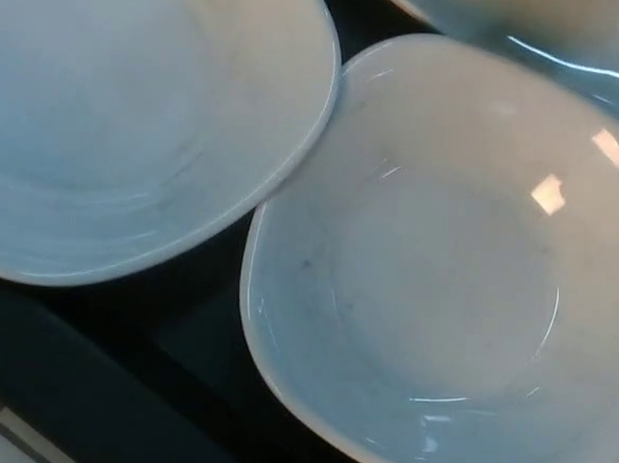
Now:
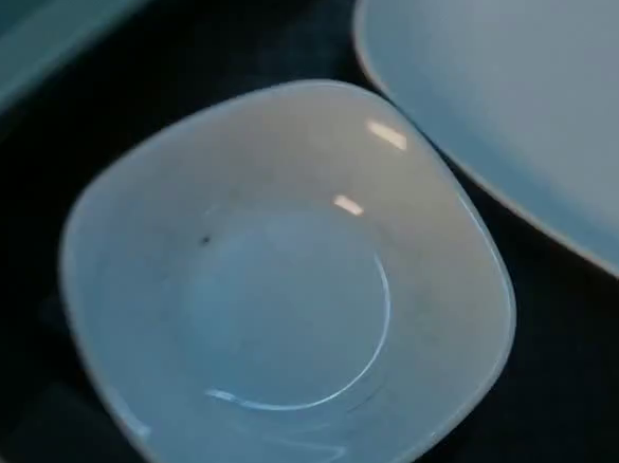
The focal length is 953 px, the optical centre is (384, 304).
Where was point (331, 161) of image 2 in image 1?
out of view
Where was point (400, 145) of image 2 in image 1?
out of view
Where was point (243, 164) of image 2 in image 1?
out of view
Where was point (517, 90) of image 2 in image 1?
out of view
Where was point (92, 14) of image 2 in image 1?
out of view
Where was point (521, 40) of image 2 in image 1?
out of view
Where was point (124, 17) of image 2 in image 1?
out of view
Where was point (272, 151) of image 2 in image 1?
out of view
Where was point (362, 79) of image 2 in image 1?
out of view
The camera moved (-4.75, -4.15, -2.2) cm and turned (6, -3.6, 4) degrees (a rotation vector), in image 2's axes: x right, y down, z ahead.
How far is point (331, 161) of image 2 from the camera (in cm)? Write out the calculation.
Same point in image 1: out of view, so can't triangulate
Depth: about 30.6 cm
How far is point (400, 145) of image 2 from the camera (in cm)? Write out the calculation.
Same point in image 1: out of view, so can't triangulate
Depth: about 30.5 cm
